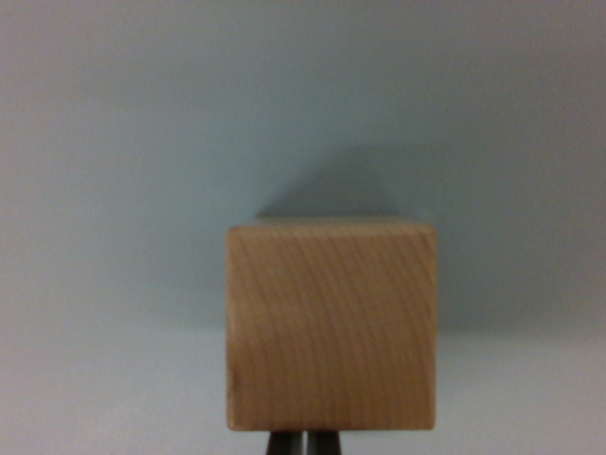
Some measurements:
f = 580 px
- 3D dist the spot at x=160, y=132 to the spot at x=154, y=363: 6.5 cm
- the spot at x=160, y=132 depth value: 16.0 cm
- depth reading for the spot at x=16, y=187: 16.1 cm
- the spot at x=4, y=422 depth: 16.8 cm
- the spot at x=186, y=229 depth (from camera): 16.2 cm
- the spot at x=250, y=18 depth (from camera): 15.7 cm
